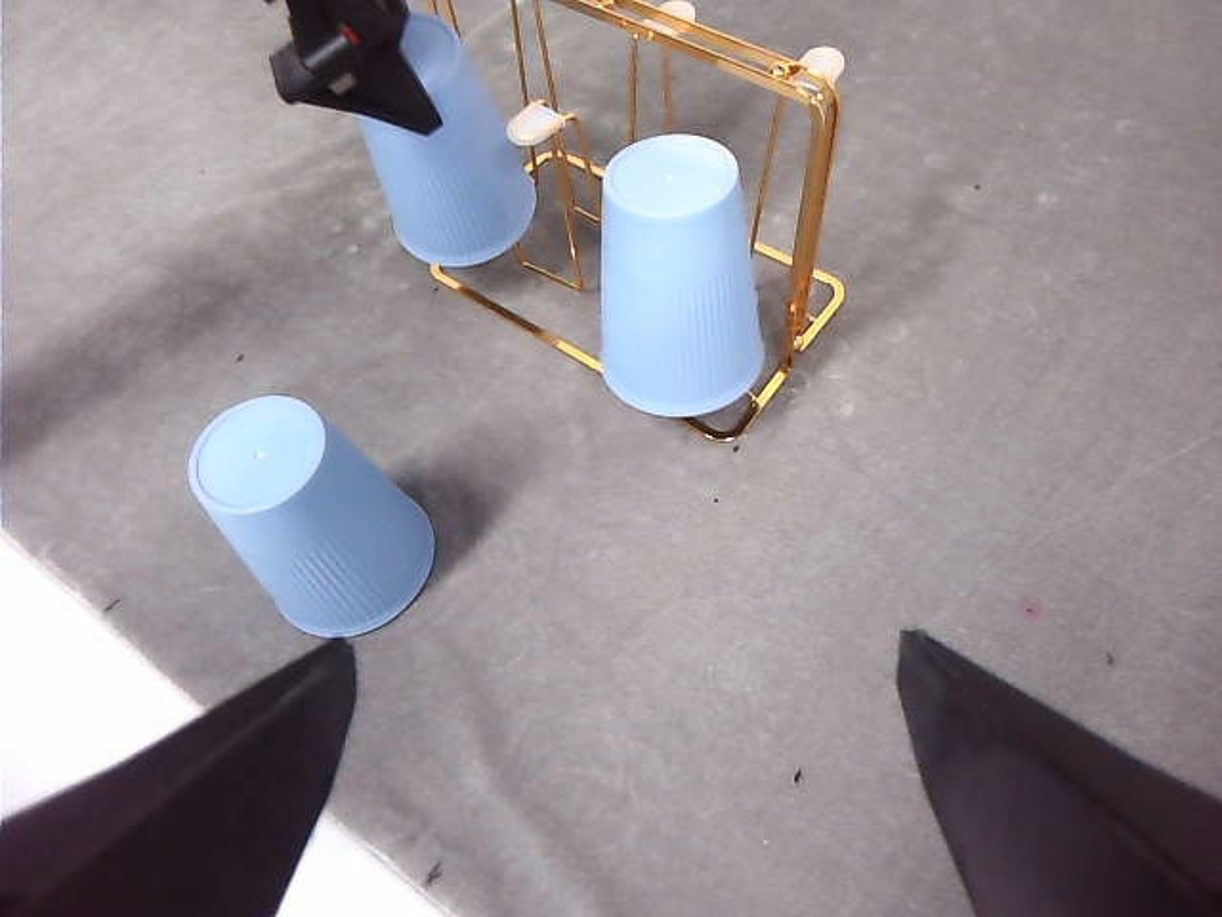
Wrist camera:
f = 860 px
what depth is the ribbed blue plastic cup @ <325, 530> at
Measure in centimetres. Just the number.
36.1
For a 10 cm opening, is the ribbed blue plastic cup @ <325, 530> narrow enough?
Yes
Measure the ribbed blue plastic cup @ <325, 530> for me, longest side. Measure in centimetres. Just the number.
12.6
